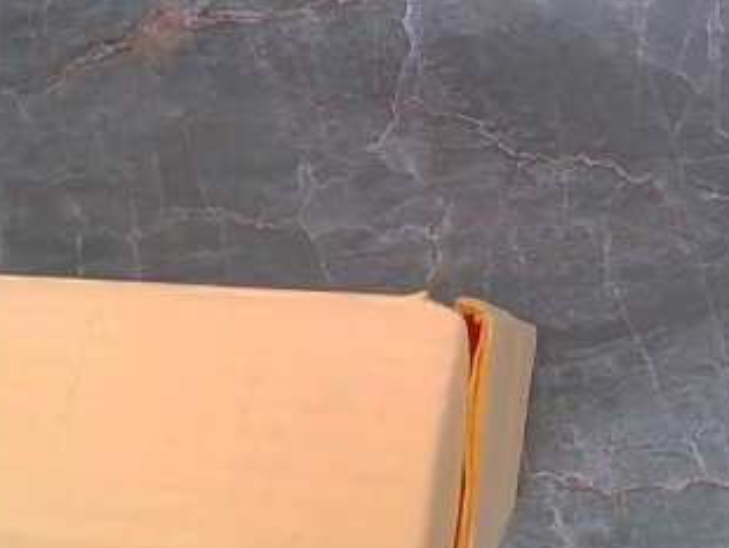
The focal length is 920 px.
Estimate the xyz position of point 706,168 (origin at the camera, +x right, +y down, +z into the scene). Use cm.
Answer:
(7.6, -2.4, 20.0)

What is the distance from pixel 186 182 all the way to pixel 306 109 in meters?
0.03

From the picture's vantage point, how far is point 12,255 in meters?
0.23

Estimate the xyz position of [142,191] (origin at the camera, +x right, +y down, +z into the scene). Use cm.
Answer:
(-5.3, -2.0, 22.6)

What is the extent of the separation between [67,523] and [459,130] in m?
0.14

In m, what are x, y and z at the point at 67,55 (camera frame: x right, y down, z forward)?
(-0.073, -0.054, 0.234)

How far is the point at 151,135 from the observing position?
227 mm

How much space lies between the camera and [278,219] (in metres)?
0.22

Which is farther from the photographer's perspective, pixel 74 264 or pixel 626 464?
pixel 74 264

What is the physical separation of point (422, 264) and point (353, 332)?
0.376ft

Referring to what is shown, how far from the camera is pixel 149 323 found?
0.331 ft

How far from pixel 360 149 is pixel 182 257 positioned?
1.95 inches

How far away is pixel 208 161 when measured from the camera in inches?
8.79

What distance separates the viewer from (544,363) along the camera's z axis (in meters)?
0.20

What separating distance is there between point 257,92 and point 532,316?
0.08m

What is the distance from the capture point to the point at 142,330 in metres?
0.10

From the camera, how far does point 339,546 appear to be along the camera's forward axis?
0.275ft

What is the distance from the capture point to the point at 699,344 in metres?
0.20

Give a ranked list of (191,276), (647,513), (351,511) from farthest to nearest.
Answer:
(191,276) > (647,513) > (351,511)

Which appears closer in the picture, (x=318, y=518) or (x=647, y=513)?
(x=318, y=518)

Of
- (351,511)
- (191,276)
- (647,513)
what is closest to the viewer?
(351,511)
